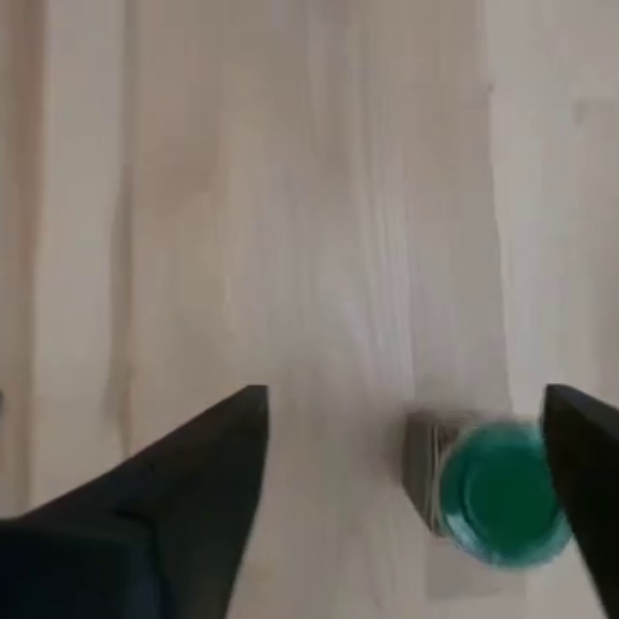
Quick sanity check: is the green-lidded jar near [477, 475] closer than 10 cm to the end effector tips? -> yep
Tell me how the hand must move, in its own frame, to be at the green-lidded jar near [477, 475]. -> right by 2.7 cm, down by 5.1 cm and forward by 4.5 cm
